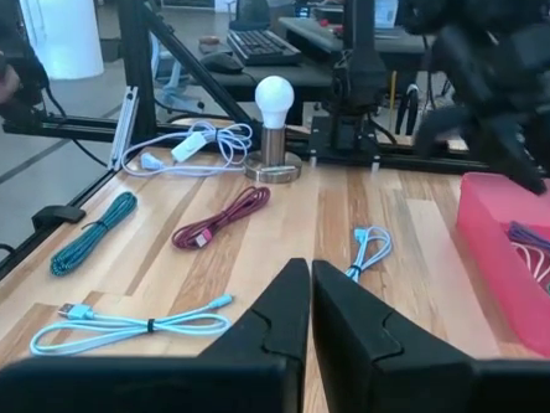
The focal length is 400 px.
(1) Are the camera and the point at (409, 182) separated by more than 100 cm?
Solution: No
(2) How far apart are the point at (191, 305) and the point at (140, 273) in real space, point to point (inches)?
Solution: Around 3.0 in, point to point.
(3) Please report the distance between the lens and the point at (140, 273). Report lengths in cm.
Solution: Looks like 43.5 cm.
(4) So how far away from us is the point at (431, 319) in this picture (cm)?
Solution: I'd estimate 39.6 cm.
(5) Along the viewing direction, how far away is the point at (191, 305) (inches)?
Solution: Looks like 15.7 in.
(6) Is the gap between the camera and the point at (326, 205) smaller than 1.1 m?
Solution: Yes
